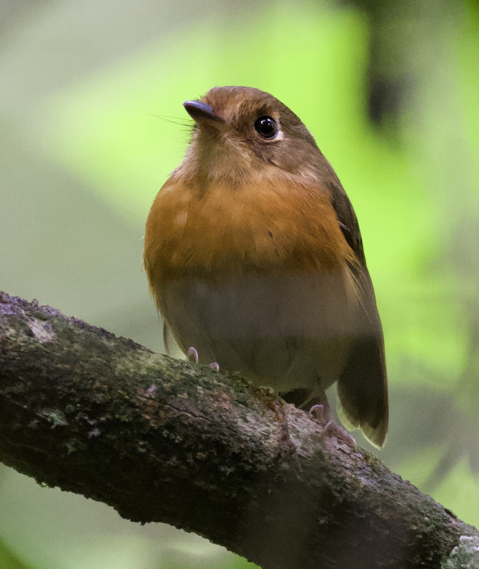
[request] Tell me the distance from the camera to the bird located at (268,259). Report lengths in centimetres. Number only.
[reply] 23
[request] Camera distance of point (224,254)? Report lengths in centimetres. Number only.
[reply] 23
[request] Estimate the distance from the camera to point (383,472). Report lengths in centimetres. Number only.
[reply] 22
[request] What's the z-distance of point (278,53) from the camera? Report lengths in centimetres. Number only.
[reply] 24
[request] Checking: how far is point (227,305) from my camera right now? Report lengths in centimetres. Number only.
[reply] 24
